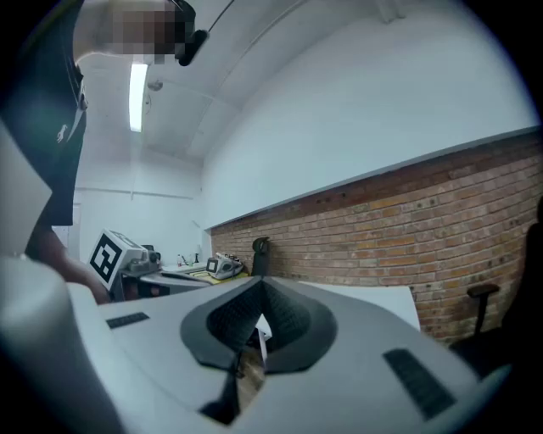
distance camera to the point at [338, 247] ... 78.0 centimetres
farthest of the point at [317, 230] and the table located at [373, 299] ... the point at [317, 230]
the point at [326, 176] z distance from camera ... 73.5 centimetres
